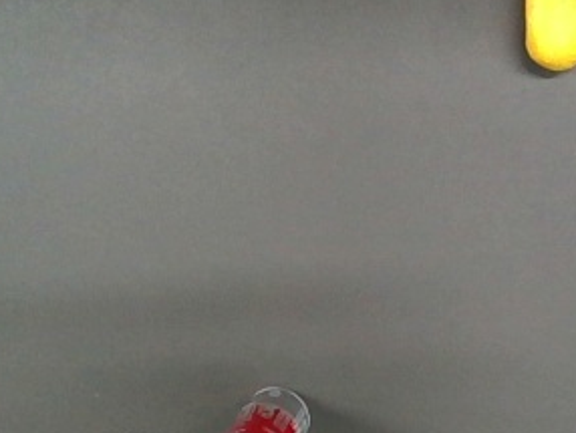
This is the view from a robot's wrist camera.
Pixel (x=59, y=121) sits 24.4in from the camera.
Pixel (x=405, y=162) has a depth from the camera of 22.5in.
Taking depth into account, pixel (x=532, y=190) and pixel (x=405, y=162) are 3.7in apart.
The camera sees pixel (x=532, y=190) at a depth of 21.9in.
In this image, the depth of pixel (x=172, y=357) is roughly 25.2in.
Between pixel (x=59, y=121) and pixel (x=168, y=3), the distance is 4.7in.
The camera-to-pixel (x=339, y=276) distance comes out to 23.6in.
